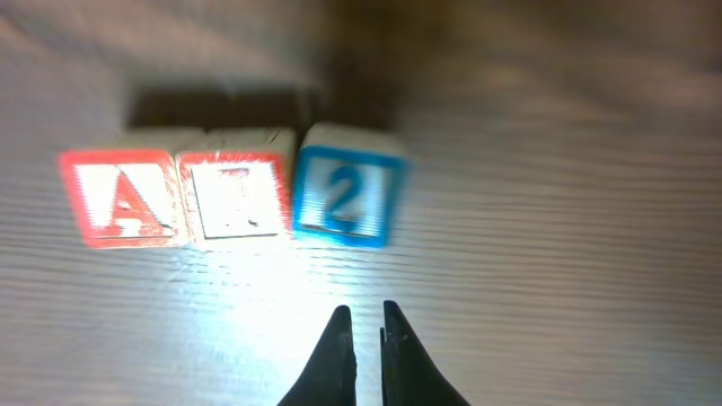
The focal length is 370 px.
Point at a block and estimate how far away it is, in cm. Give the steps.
Location: (352, 162)
Endpoints: (296, 178), (397, 194)
Size in the image = sqrt((397 - 296)^2 + (194 - 178)^2) = 102 px
Actual size ≈ 2.9 cm
Distance = focal length * actual size / size in the image = 370 * 2.9 / 102 = 10.5 cm
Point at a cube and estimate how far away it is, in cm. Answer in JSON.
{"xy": [119, 176], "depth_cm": 9.4}
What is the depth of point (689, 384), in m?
0.18
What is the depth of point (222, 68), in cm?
11.4
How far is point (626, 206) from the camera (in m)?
0.14
